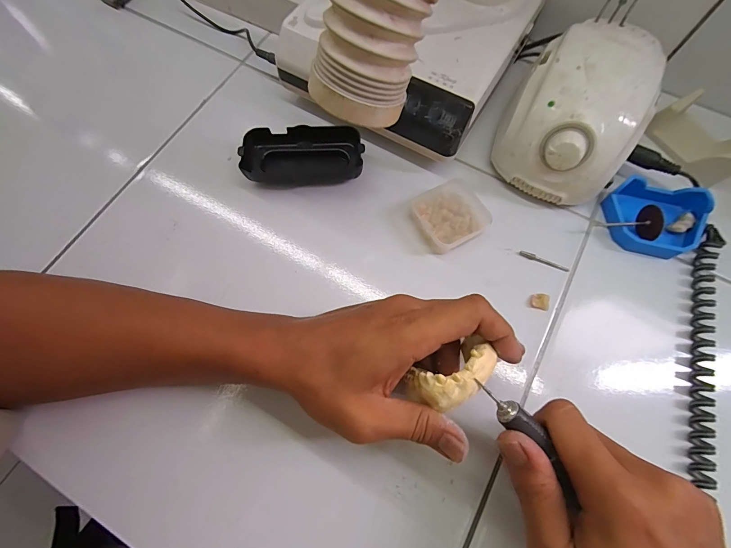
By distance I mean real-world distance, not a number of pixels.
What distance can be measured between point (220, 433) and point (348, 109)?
0.807ft

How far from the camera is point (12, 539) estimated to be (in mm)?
419

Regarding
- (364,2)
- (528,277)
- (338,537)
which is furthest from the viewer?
(528,277)

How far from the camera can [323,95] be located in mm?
202

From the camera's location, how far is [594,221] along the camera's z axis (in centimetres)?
31.3

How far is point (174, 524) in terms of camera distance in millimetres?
230

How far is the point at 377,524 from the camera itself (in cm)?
23.4

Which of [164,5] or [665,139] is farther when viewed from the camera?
[164,5]

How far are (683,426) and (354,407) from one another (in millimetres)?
255

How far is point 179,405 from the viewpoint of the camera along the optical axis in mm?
256

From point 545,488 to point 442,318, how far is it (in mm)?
105

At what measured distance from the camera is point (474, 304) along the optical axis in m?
0.205

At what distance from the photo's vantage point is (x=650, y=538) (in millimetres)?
156

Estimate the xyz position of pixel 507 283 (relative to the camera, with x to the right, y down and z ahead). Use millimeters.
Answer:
(123, 8, 291)

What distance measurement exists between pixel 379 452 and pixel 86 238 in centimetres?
32.1

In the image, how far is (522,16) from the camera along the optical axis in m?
0.306

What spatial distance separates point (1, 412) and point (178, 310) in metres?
0.124

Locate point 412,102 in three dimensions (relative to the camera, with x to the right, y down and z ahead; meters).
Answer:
(0.040, -0.146, 0.285)

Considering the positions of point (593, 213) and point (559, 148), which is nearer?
point (559, 148)

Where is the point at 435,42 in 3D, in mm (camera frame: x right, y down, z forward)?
(61, -201, 291)

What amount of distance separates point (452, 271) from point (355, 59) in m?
0.180

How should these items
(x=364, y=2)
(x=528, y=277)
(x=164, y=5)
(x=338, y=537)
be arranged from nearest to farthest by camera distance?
1. (x=364, y=2)
2. (x=338, y=537)
3. (x=528, y=277)
4. (x=164, y=5)

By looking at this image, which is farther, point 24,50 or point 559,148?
point 24,50
